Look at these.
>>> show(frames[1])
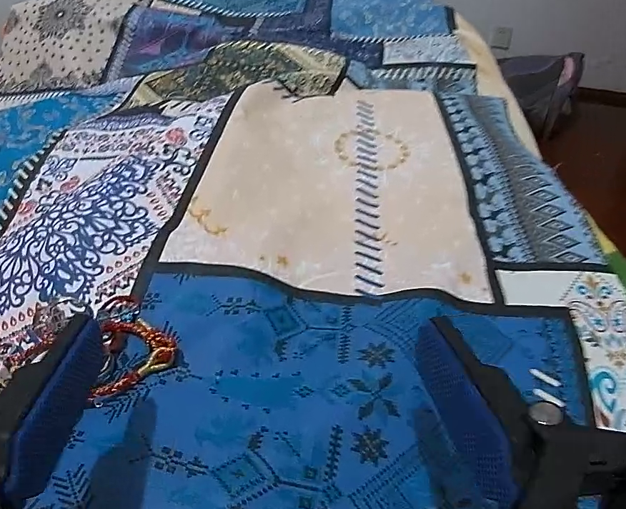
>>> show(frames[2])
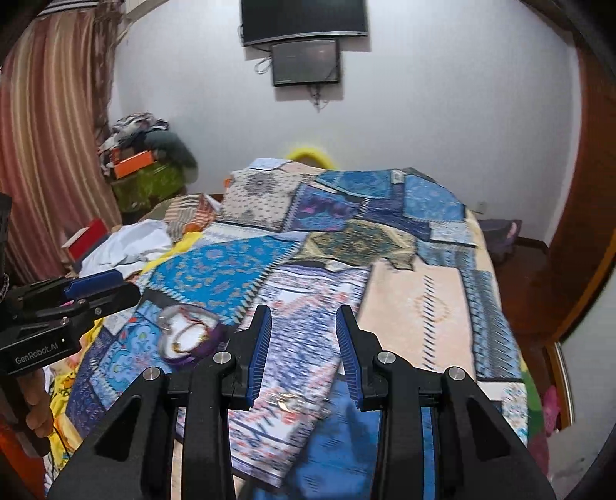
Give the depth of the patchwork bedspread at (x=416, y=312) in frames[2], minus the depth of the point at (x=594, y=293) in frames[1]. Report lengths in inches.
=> 4 inches
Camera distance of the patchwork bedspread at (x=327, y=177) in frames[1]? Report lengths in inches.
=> 11 inches
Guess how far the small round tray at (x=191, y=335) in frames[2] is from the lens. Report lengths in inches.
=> 11 inches
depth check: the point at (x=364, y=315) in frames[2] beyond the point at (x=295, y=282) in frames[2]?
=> No
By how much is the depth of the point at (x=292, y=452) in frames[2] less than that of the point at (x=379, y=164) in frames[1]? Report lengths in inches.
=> 6 inches
